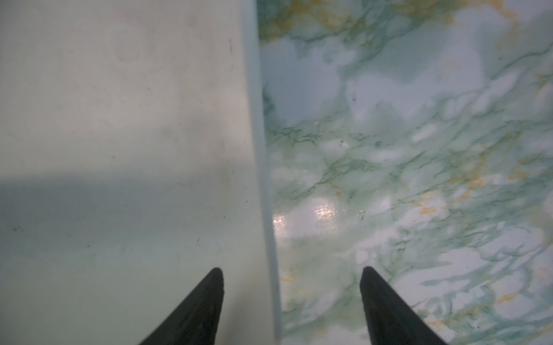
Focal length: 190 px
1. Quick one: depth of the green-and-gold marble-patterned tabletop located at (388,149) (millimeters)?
It's about 128 mm away.
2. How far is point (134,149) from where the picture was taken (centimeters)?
Estimated at 10.7 cm.
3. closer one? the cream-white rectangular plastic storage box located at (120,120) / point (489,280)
Should be the cream-white rectangular plastic storage box located at (120,120).
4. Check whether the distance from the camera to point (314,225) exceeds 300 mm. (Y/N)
N
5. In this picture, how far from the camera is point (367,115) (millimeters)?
That's 119 mm.
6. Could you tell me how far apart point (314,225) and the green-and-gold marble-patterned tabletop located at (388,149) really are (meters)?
Best guess: 0.071 m.
